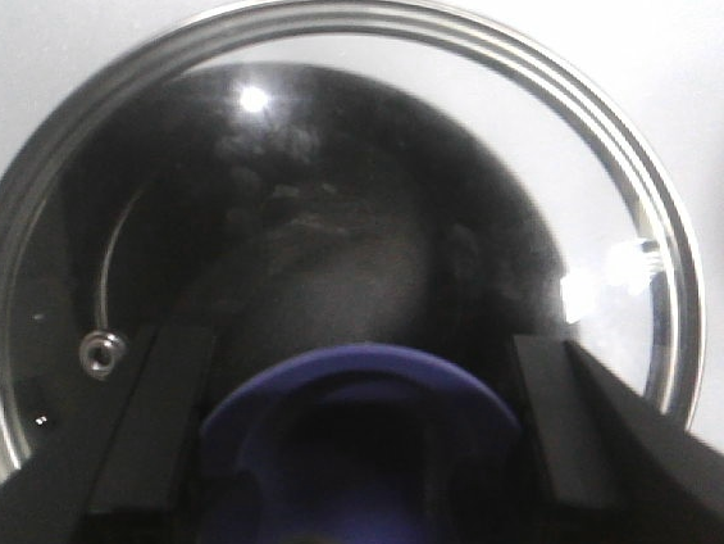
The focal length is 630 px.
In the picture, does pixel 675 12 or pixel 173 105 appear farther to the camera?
pixel 675 12

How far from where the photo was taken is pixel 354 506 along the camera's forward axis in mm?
112

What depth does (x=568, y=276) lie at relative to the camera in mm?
250

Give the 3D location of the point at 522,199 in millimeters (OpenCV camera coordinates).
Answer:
(61, -28, 241)

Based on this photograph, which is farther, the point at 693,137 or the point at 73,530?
the point at 693,137

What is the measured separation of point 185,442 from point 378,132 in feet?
0.517

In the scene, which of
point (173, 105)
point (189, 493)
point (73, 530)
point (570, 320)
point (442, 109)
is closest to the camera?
point (73, 530)

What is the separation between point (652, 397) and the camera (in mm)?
246

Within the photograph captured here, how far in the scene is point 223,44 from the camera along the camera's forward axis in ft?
0.678

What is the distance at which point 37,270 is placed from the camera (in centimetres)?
19.8

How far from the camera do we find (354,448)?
0.113 metres

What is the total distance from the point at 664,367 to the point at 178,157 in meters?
0.194

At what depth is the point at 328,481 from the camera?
0.113m

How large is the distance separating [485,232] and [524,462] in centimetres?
15.0

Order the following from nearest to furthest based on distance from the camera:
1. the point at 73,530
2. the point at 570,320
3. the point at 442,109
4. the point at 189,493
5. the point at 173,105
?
1. the point at 73,530
2. the point at 189,493
3. the point at 173,105
4. the point at 442,109
5. the point at 570,320

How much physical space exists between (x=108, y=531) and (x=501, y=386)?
6.4 cm

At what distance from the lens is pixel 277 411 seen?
0.109 meters

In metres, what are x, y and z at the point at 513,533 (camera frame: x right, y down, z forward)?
(0.022, 0.038, 0.094)

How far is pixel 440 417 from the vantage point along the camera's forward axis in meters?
0.110

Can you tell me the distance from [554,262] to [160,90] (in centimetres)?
15.8

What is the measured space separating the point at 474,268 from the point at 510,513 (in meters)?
0.145

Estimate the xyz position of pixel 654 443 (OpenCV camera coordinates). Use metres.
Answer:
(0.036, 0.021, 0.081)

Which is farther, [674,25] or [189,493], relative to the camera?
[674,25]
